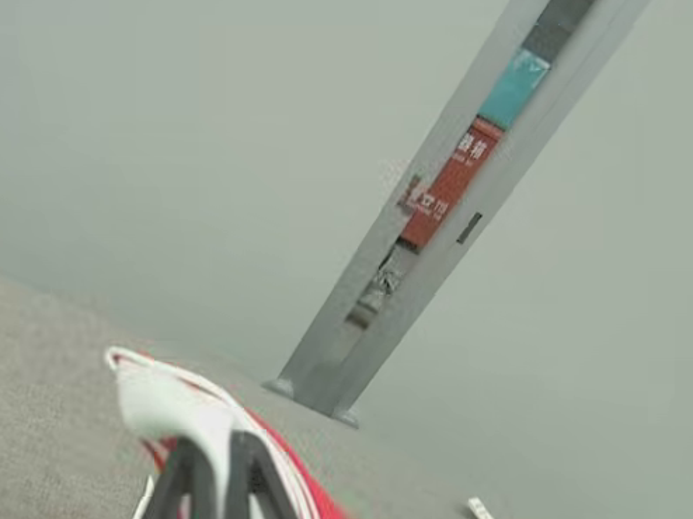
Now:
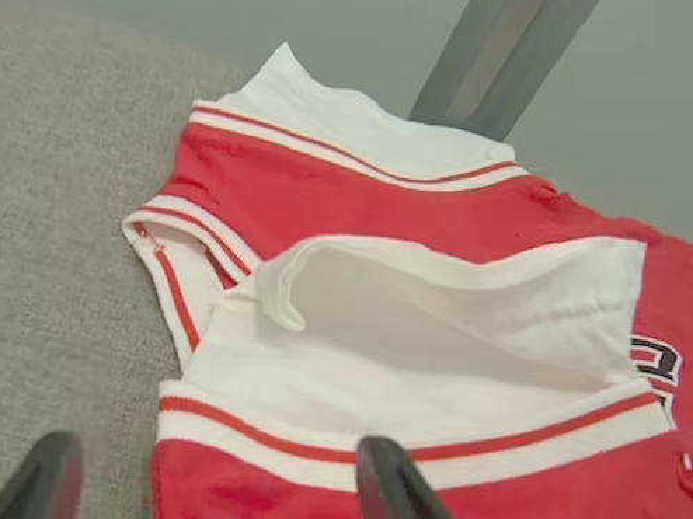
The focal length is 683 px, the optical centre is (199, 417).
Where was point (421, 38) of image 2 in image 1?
[293, 315]
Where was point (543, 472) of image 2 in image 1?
out of view
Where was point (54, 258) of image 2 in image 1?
out of view
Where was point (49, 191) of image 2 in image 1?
out of view
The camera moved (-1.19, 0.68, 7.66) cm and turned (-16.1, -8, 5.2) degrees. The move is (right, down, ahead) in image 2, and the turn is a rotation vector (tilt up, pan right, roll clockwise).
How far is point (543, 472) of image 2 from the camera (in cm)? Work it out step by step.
Match in image 1: out of view, so can't triangulate
Depth by eye ≈ 18.8 cm
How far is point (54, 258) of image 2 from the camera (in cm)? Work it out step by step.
Match in image 1: out of view, so can't triangulate
Depth by eye ≈ 20.8 cm
